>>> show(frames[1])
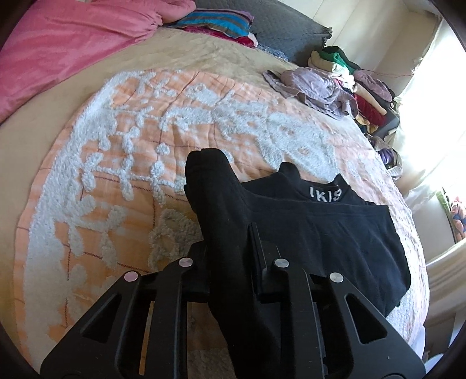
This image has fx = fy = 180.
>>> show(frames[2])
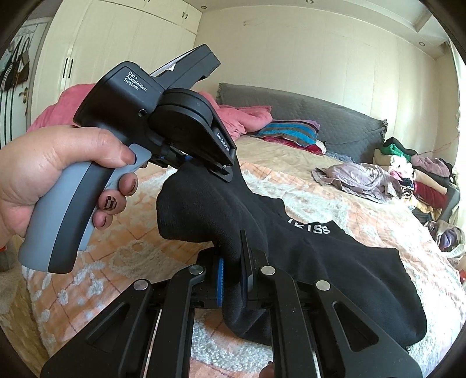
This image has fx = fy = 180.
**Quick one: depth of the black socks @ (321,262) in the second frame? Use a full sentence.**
The camera is separated from the black socks @ (321,262) in the second frame by 20.4 cm.

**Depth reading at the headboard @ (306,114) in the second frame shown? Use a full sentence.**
The z-distance from the camera to the headboard @ (306,114) in the second frame shown is 176.0 cm.

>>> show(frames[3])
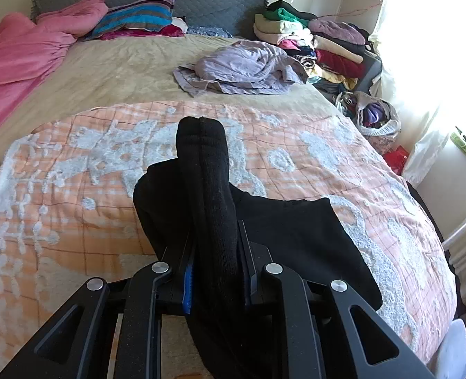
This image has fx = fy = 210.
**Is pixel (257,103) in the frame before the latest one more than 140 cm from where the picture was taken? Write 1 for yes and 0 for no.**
1

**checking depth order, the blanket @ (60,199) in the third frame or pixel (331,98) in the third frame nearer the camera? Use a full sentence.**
In the comparison between the blanket @ (60,199) in the third frame and pixel (331,98) in the third frame, the closer to the camera is the blanket @ (60,199) in the third frame.

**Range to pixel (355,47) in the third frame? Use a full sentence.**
The range from the camera to pixel (355,47) in the third frame is 127.8 cm.

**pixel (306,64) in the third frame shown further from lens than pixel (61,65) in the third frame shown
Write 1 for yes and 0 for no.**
1

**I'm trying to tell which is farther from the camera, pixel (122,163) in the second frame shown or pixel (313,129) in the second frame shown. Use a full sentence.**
Of pixel (122,163) in the second frame shown and pixel (313,129) in the second frame shown, the camera is farther from pixel (313,129) in the second frame shown.

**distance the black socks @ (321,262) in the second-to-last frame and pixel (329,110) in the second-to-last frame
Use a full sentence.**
Going straight from the black socks @ (321,262) in the second-to-last frame to pixel (329,110) in the second-to-last frame covers 201.5 cm.

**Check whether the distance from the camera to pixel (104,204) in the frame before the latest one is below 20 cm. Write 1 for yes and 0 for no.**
1

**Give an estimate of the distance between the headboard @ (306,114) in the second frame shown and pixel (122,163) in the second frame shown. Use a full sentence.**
The vector from the headboard @ (306,114) in the second frame shown to pixel (122,163) in the second frame shown has a length of 207.7 cm.

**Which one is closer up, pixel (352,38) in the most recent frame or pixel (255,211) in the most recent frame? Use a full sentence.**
Of pixel (352,38) in the most recent frame and pixel (255,211) in the most recent frame, the camera is closer to pixel (255,211) in the most recent frame.

